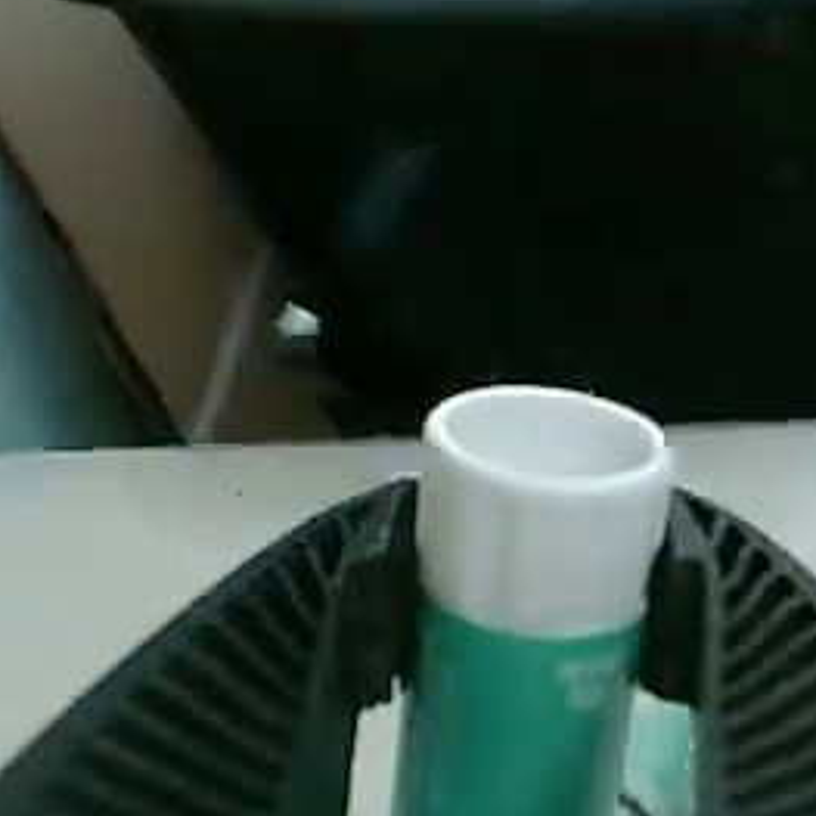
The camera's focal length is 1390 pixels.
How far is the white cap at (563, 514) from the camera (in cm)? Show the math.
Physical span ≈ 2.2 cm
Edges: (419, 501), (666, 524)
Span in the image = √((666 − 419)² + (524 − 501)²) = 248 px
Depth = focal length × physical span ÷ span in the image = 1390 × 2.2 ÷ 248 = 12.3 cm
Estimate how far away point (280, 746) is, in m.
0.097
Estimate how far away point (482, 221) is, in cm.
71.8
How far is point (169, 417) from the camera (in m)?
1.455
